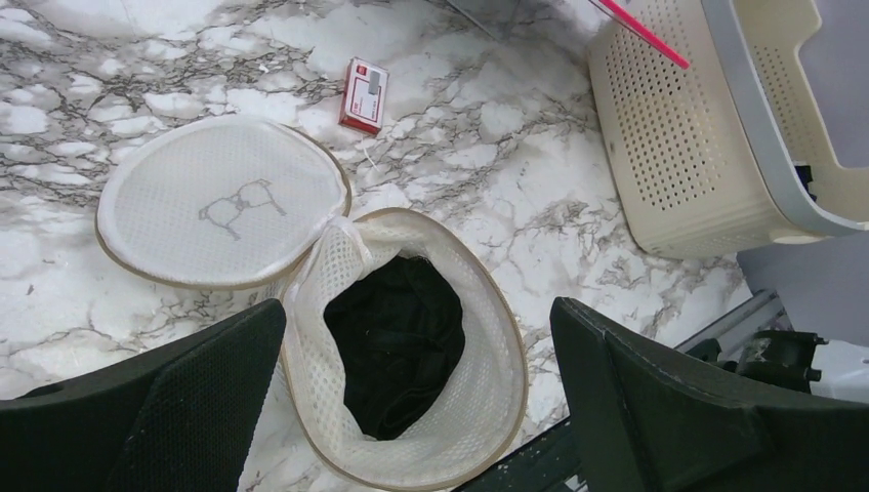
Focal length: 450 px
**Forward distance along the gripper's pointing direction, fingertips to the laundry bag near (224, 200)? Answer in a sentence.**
Along the tool axis, the laundry bag near (224, 200) sits beyond the tool tip by 15.6 centimeters.

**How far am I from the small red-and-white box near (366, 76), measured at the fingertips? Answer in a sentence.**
The straight-line distance between the gripper tips and the small red-and-white box near (366, 76) is 33.9 centimeters.

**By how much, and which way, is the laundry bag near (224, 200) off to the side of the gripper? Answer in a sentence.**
The side offset from the fingertips to the laundry bag near (224, 200) works out to 14.8 centimeters left.

